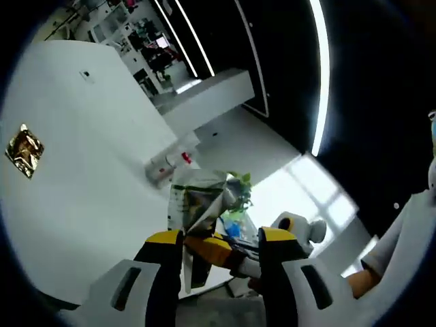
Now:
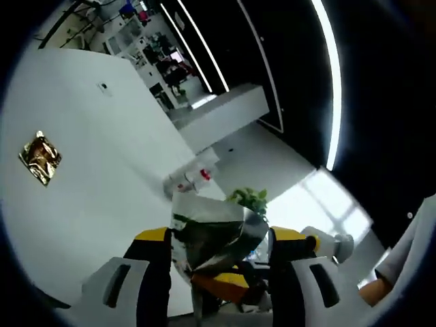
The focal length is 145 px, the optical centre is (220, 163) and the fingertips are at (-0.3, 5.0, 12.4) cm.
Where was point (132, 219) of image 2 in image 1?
[116, 205]
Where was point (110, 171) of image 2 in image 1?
[93, 159]
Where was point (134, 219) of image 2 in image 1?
[118, 205]
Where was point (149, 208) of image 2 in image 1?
[132, 193]
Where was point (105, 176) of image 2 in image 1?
[88, 165]
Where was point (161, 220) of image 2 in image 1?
[145, 205]
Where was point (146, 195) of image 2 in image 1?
[129, 181]
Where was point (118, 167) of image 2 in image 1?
[101, 154]
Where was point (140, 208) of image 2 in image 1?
[124, 194]
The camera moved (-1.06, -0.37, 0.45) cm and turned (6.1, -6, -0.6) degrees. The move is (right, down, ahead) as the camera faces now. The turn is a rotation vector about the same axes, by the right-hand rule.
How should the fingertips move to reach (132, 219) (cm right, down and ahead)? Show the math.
In image 1: (116, 205)
Lens distortion: too large to triangulate
Depth by eye ≈ 21.5 cm
Right of the camera ≈ -16.1 cm
Down from the camera ≈ 10.1 cm
Offset = (right, down, depth) - fingertips = (-16.1, 10.1, 21.5) - (-0.3, 5.0, 12.4) = (-15.8, 5.1, 9.1) cm
Between the fingers? no
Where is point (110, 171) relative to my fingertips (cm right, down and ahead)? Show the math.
In image 1: (93, 159)
Lens distortion: too large to triangulate
Depth by eye ≈ 22.0 cm
Right of the camera ≈ -21.4 cm
Down from the camera ≈ 1.5 cm
Offset = (right, down, depth) - fingertips = (-21.4, 1.5, 22.0) - (-0.3, 5.0, 12.4) = (-21.1, -3.5, 9.6) cm
Between the fingers? no
